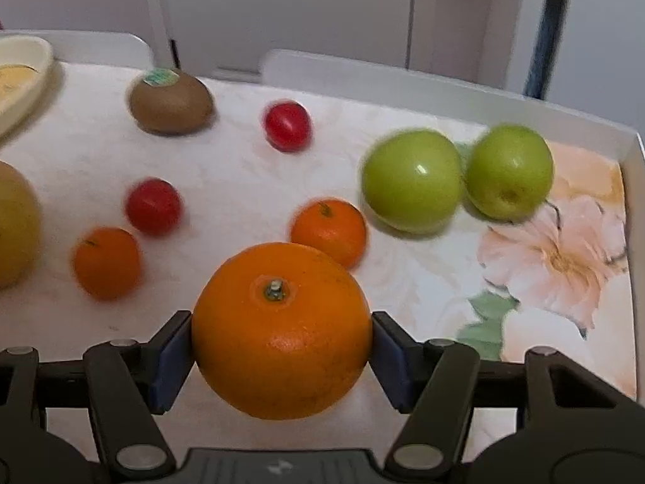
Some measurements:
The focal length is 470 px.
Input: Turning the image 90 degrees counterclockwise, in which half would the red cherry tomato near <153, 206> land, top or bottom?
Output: bottom
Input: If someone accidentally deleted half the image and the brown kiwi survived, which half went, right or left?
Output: right
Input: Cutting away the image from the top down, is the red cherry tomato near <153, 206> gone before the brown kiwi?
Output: no
